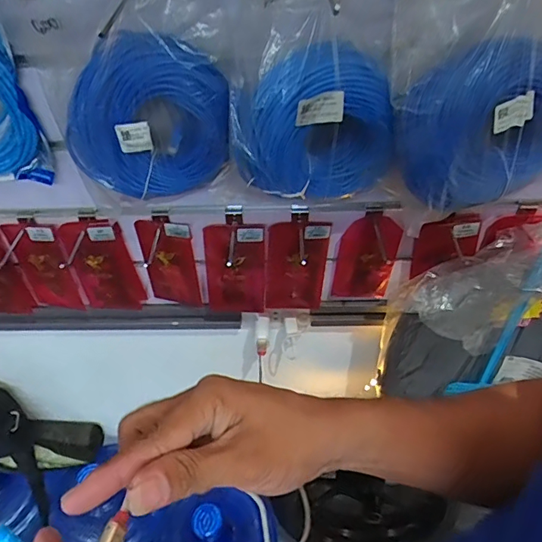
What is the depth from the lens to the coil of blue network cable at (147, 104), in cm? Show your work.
Opposite edges: (143, 32), (143, 199)
Real size across the view ≈ 17.3 cm
Apparent size = 199 - 32 = 167 px
Focal length ≈ 460 px
Distance = focal length * real size / apparent size = 460 * 17.3 / 167 = 47.7 cm
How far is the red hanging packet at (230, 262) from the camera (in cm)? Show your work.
Opposite edges: (234, 224), (234, 311)
Real size across the view ≈ 12.8 cm
Apparent size = 311 - 224 = 87 px
Distance = focal length * real size / apparent size = 460 * 12.8 / 87 = 67.7 cm
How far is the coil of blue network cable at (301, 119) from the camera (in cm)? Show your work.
Opposite edges: (230, 119), (392, 119)
Real size across the view ≈ 16.6 cm
Apparent size = 392 - 230 = 162 px
Distance = focal length * real size / apparent size = 460 * 16.6 / 162 = 47.1 cm
